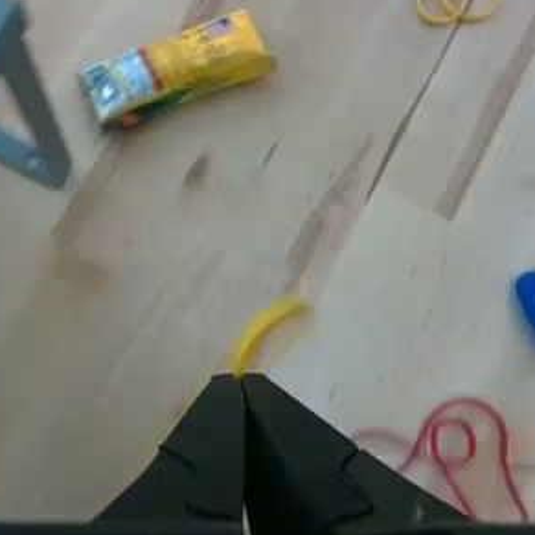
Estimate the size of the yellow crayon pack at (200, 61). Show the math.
Physical span: about 9.0 cm
Endpoints: (93, 102), (260, 39)
Apparent span = sqrt((260 - 93)^2 + (102 - 39)^2) = 178 px
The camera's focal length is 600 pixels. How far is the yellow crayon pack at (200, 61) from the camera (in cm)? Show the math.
Depth = focal length * physical span / apparent span = 600 * 9.0 / 178 = 30.3 cm
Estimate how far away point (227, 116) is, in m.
0.312
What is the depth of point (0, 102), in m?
0.305
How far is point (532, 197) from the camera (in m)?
0.313
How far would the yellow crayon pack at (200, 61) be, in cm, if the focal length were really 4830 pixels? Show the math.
Depth = focal length * physical span / apparent span = 4830 * 9.0 / 178 = 244.2 cm
